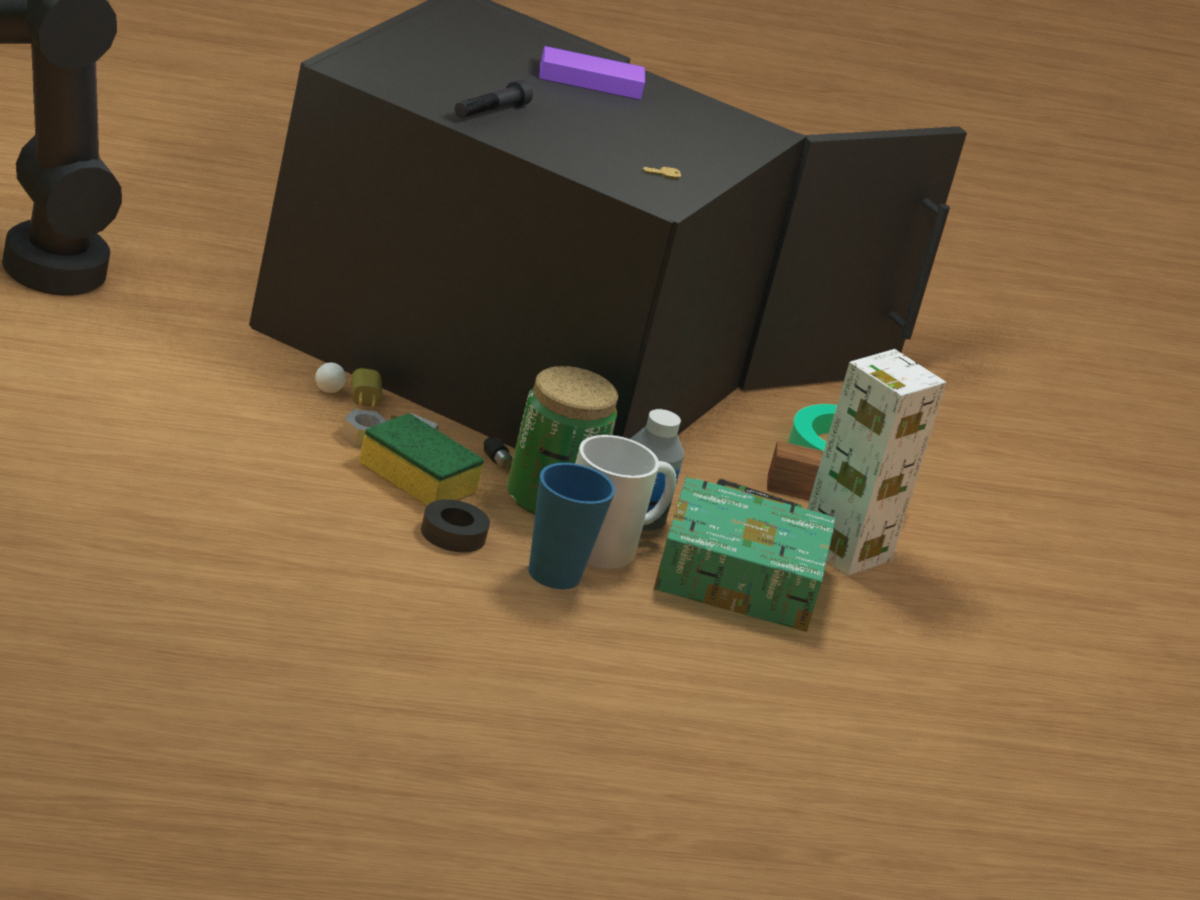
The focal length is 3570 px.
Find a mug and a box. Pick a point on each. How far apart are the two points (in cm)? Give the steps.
Mug: pixel (628, 497), depth ≈ 325.9 cm
Box: pixel (874, 456), depth ≈ 332.7 cm
Gap in the image plane ≈ 23.3 cm
Depth gap = 332.7 - 325.9 = 6.8 cm
Straight-line distance = √(gap in the image plane² + depth gap²) = √(23.3² + 6.8²) = 24.3 cm
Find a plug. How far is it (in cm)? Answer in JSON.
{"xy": [497, 452], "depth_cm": 340.9}
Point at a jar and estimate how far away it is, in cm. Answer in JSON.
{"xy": [558, 425], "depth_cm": 329.7}
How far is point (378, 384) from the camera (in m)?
3.458
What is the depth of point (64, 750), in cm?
285.6
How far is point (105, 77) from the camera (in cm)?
398.5
